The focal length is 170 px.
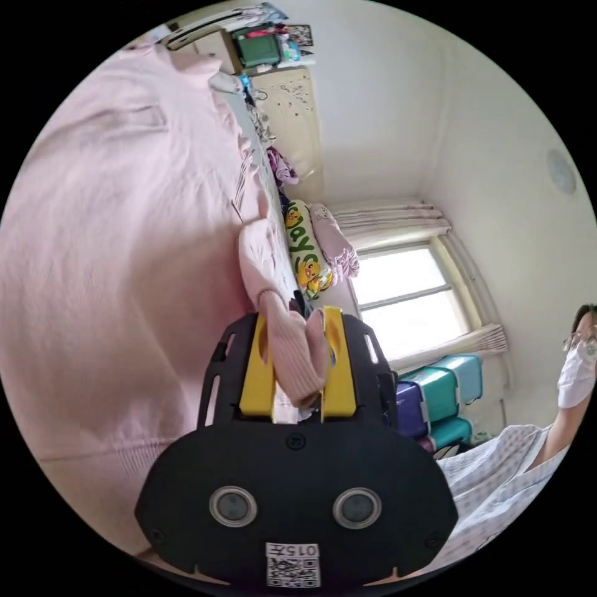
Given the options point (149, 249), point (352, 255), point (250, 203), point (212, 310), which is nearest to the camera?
point (149, 249)

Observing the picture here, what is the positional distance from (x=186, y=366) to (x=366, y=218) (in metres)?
2.67

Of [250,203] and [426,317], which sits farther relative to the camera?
[426,317]

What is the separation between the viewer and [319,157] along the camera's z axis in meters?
1.78

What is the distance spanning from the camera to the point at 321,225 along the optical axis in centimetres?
159.6

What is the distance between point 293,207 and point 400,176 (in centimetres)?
193.9

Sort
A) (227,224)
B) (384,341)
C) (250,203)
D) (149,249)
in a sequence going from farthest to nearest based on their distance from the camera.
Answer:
(384,341) > (250,203) > (227,224) > (149,249)

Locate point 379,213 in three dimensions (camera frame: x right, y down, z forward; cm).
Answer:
(118.1, -133.0, 222.6)

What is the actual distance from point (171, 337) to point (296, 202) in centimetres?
202.2

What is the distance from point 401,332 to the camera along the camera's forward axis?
1.97m

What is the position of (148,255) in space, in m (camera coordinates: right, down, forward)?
(-0.113, -0.036, 0.098)

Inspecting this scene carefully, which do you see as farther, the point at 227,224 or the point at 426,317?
the point at 426,317

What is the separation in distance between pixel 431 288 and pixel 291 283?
2224mm

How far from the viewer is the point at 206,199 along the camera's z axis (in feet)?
0.64

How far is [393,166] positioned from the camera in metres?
1.89

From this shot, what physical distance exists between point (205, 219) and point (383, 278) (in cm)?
248.0

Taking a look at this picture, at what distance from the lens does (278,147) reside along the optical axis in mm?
1516

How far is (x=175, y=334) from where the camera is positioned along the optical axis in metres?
0.12

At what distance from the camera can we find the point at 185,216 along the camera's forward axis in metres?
0.15

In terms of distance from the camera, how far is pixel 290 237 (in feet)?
5.14

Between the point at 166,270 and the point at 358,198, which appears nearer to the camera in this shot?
the point at 166,270

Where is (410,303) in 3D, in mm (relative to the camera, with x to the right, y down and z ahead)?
(1498, -5, 2096)

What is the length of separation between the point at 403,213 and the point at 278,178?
6.234 feet
